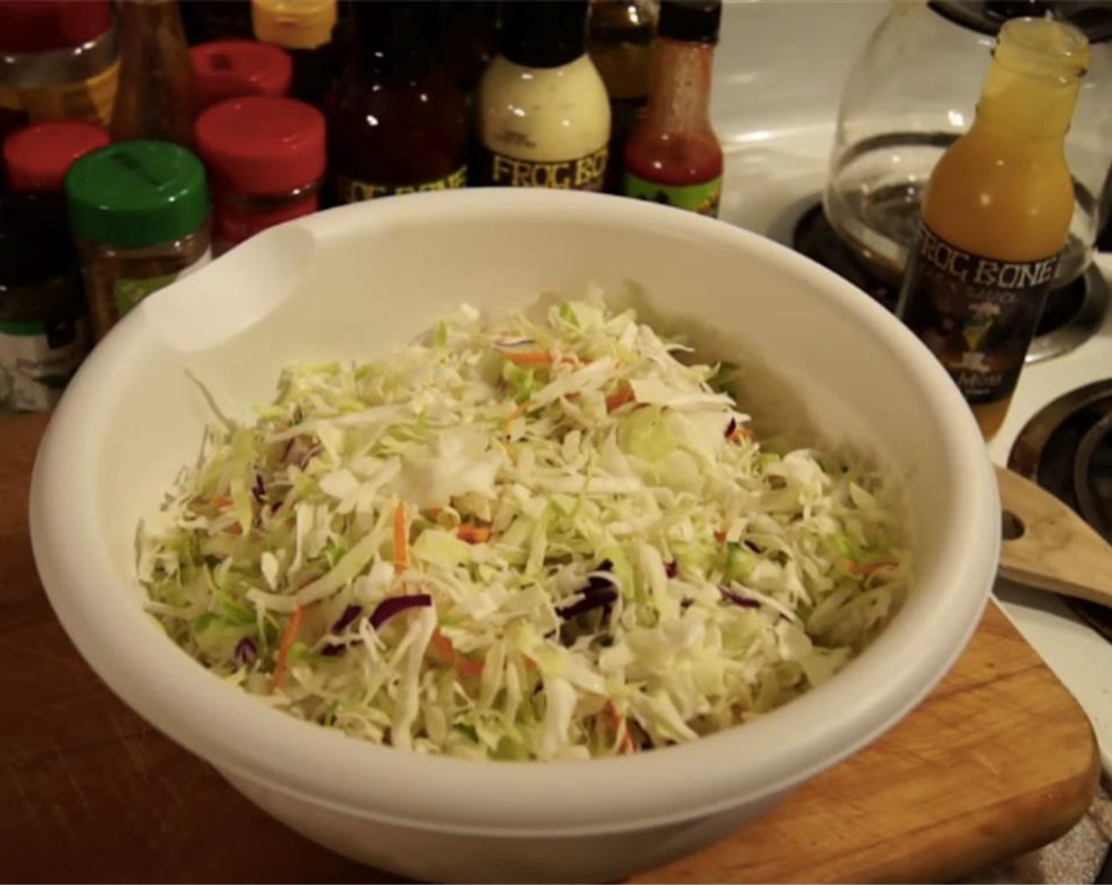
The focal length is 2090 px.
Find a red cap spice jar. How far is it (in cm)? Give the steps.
Pixel: (261, 163)
Edge pixels: (231, 247), (279, 98)
Apparent size = √((279 - 231)² + (247 - 98)²) = 157 px
Physical size ≈ 5.9 cm
Distance = focal length · physical size / apparent size = 2090 · 5.9 / 157 = 78.5 cm
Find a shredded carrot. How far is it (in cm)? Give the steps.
Pixel: (286, 648)
Edge pixels: (272, 691), (298, 606)
Apparent size = √((298 - 272)² + (691 - 606)²) = 89 px
Physical size ≈ 2.7 cm
Distance = focal length · physical size / apparent size = 2090 · 2.7 / 89 = 63.4 cm
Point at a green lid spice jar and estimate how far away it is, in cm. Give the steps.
Pixel: (137, 222)
Edge pixels: (103, 335), (157, 141)
Apparent size = √((157 - 103)² + (335 - 141)²) = 201 px
Physical size ≈ 7.3 cm
Distance = focal length · physical size / apparent size = 2090 · 7.3 / 201 = 75.9 cm
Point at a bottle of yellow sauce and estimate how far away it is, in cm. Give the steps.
Pixel: (1000, 218)
Edge pixels: (983, 432), (1043, 21)
Apparent size = √((1043 - 983)² + (432 - 21)²) = 415 px
Physical size ≈ 15.4 cm
Distance = focal length · physical size / apparent size = 2090 · 15.4 / 415 = 77.6 cm
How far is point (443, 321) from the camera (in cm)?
75.3
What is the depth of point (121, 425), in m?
0.656
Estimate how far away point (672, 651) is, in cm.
63.1
